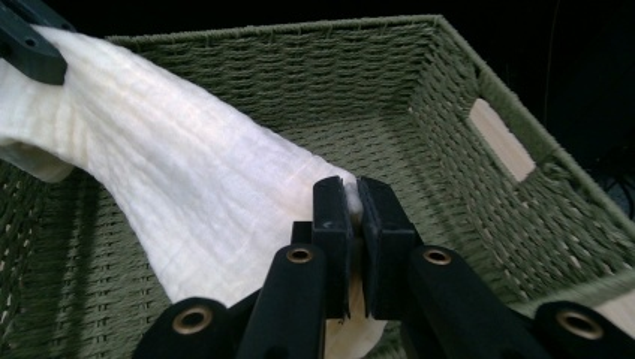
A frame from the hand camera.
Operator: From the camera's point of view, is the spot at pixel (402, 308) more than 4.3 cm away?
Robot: Yes.
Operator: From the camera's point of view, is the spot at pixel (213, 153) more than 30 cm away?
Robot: No.
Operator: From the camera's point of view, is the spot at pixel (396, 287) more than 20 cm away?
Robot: No.
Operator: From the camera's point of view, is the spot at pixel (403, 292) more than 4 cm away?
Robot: Yes.
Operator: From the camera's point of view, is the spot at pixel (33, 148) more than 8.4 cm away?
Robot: Yes.
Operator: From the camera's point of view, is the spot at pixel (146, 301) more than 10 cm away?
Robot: Yes.
